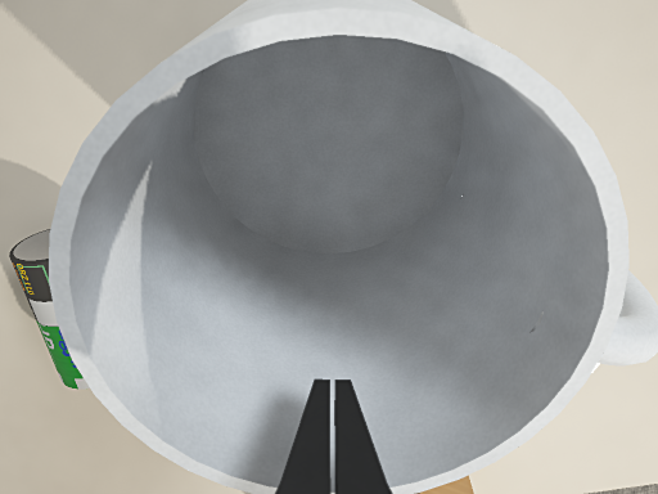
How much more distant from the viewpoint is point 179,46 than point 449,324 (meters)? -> Around 0.027 m, I think.
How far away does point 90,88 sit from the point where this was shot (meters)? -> Somewhere near 0.168 m.
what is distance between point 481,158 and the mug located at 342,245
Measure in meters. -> It's about 0.057 m.
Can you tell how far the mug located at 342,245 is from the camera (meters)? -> The mug located at 342,245 sits about 0.190 m away.
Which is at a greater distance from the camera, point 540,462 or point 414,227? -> Point 540,462, by depth.
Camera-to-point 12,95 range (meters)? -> Maybe 0.169 m.
